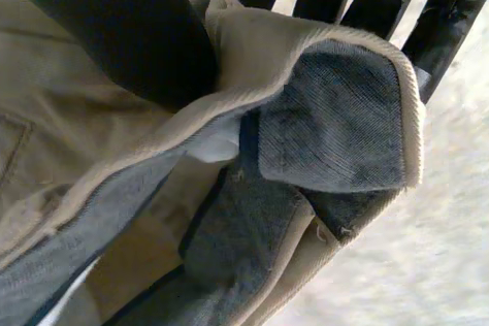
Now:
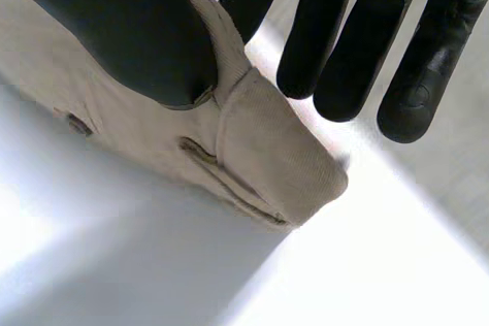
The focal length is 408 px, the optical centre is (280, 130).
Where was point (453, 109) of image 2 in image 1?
[285, 307]
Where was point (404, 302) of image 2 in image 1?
out of view
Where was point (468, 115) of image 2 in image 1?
[298, 314]
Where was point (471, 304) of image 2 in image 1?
out of view
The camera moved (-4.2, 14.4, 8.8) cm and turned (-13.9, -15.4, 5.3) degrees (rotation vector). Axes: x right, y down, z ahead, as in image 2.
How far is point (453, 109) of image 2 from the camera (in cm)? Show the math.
Same point in image 1: (285, 307)
Lens distortion: small
Corrected for the turn = (285, 307) rotated by (13.9, 15.4, -5.3) degrees = (405, 197)
Parallax in y = 197 - 109 = 88 px
Pixels from centre = 197 - 130 = 67 px
Depth = (focal length · move down - pixels from centre · move ahead) / parallax = (408 · 14.4 - 67 · 8.8) / 88 = (5875.2 - 589.6) / 88 = 5285.6 / 88 = 60.1 cm
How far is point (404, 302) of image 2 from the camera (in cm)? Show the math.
Same point in image 1: out of view, so can't triangulate
Estimated depth ≈ 37.8 cm
